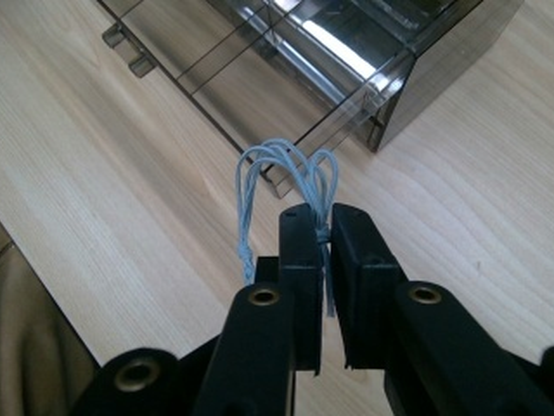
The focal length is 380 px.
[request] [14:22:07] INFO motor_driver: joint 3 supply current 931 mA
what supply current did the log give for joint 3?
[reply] 931 mA
[request] Need depth of the box at [329, 65] from the camera. Measure in inches. Roughly is fine. Don't use digits.
[reply] Eleven inches
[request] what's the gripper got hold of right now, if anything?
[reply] it's holding a looped bundle of thin blue-grey cord between its jaws.
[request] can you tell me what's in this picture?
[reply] a black two-jaw gripper is pinching a looped bundle of blue-grey cord over a light wooden table, with a see-through smoky plastic container in front of it.
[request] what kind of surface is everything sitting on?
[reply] it's a light wood-grain tabletop.
[request] Give the depth of the surface at [343, 19] relative to the camera. Measure in inches. Roughly is fine. Don't use digits.
[reply] Eleven inches
[request] Distance between the surface at [333, 19] and the surface at [154, 39] please
Measure in inches. Roughly is fine. Don't use digits.
[reply] Six inches
